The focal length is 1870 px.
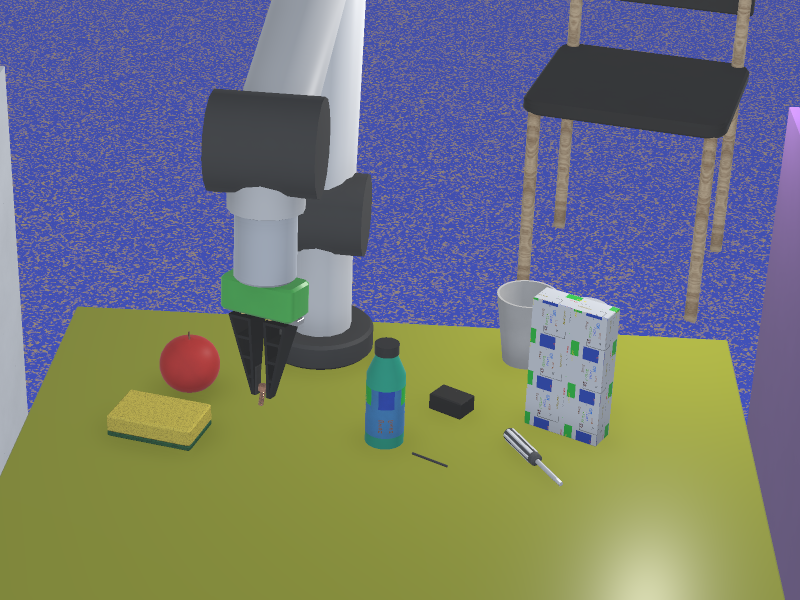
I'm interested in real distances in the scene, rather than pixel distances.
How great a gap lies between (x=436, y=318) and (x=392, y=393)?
1.84 m

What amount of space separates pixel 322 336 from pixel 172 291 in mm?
1751

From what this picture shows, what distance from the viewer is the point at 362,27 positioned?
7.736ft

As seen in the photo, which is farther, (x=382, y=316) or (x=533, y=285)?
(x=382, y=316)

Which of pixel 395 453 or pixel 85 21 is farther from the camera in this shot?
pixel 85 21

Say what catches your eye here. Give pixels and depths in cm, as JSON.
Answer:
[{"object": "screwdriver", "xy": [528, 452], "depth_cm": 225.0}, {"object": "block", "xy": [451, 401], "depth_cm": 233.9}]

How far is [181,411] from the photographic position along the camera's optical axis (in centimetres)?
228.4

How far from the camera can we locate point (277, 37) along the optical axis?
203.8 cm

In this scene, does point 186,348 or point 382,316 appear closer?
point 186,348

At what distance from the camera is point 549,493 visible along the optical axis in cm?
219.7

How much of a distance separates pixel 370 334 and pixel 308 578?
1.692ft

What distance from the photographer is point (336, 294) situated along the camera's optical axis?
2.43m

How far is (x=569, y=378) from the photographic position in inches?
89.65

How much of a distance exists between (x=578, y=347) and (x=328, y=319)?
364mm

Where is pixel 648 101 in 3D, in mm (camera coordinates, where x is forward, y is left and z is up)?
(4014, -533, 425)

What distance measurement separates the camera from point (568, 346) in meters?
2.26

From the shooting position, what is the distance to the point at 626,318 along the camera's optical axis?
13.482ft

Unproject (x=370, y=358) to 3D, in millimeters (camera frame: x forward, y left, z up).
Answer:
(2478, 39, -77)
